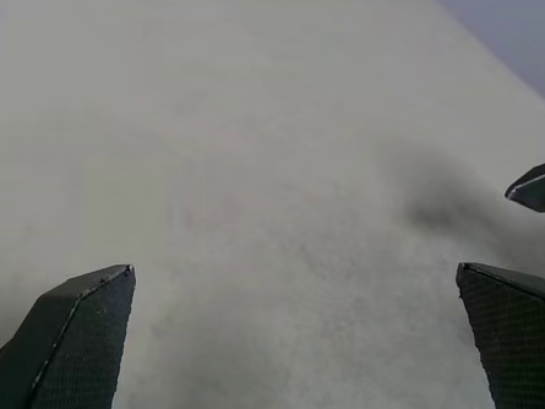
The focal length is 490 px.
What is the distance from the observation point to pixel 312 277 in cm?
20.4

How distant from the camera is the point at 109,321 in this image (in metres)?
0.085

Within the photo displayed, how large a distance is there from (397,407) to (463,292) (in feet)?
0.309

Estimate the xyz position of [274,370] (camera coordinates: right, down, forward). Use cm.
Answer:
(0.1, 5.7, 16.4)

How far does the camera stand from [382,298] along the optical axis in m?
0.215

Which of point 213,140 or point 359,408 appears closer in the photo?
point 359,408

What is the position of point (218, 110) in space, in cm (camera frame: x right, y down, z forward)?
(-2.8, -4.9, 25.5)

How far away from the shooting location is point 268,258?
0.199 m

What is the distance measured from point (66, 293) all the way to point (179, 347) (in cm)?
8.3

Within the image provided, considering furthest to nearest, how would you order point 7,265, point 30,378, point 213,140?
point 213,140
point 7,265
point 30,378

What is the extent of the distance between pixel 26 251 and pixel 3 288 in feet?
0.049

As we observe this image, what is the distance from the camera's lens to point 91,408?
72 millimetres

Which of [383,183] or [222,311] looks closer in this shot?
[222,311]

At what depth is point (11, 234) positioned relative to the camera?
15.0 cm

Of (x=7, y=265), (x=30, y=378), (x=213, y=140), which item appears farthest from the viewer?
(x=213, y=140)

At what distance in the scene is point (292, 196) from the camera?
9.18 inches

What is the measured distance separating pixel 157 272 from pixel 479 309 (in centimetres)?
10.8

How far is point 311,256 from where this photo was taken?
0.212 m

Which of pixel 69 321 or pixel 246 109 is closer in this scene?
pixel 69 321

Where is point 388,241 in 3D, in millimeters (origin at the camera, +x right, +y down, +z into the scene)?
(58, 19, 244)

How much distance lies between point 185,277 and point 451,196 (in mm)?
198

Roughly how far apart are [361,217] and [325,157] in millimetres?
43

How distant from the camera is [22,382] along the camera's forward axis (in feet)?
0.187
